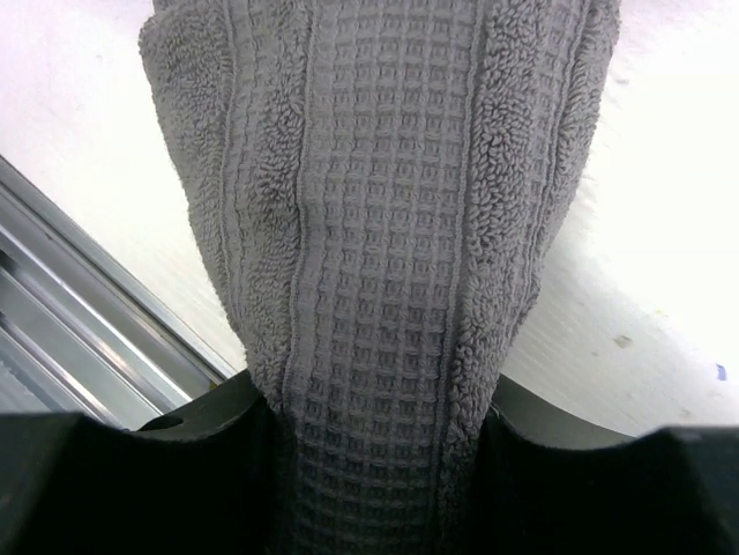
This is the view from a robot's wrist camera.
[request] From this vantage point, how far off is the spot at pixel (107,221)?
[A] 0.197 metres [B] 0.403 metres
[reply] A
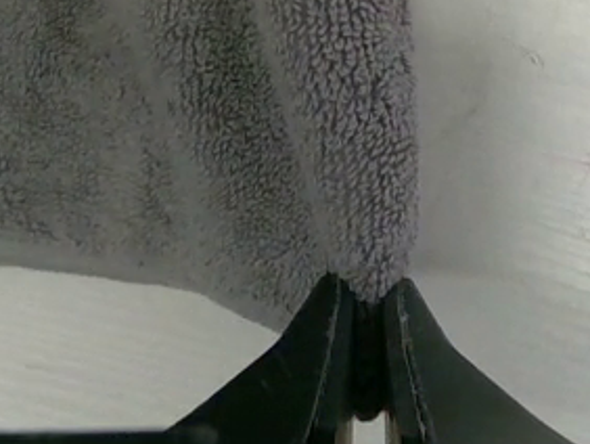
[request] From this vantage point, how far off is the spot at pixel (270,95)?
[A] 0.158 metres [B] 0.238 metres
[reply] A
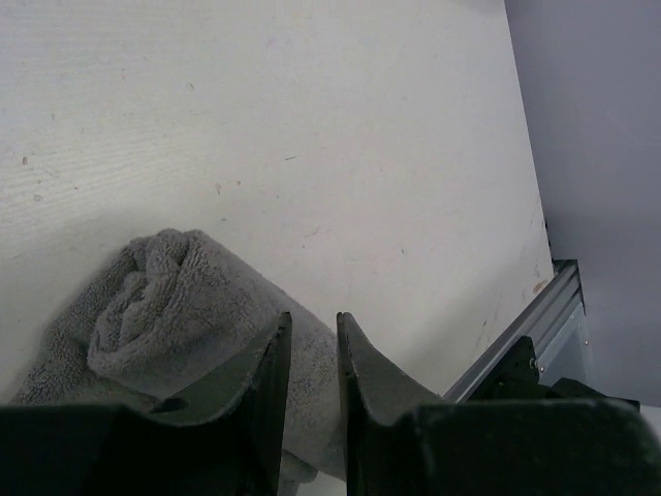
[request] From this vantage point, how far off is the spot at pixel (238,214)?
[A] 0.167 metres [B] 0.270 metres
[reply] B
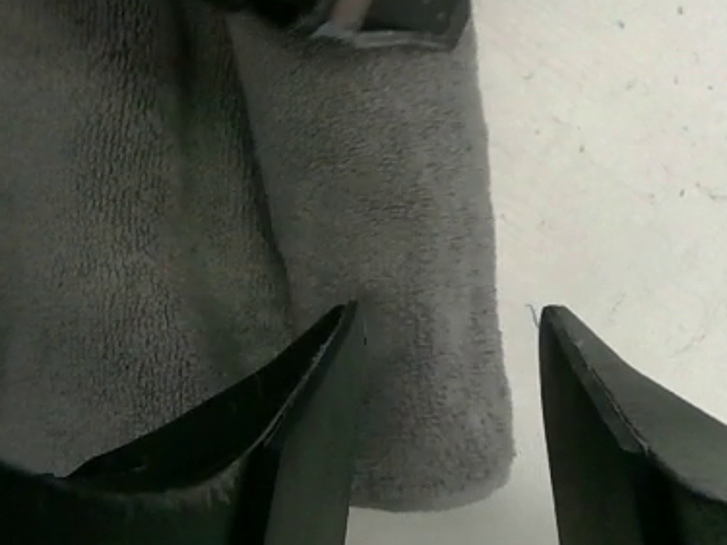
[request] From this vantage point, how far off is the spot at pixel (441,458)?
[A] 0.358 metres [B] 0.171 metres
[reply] B
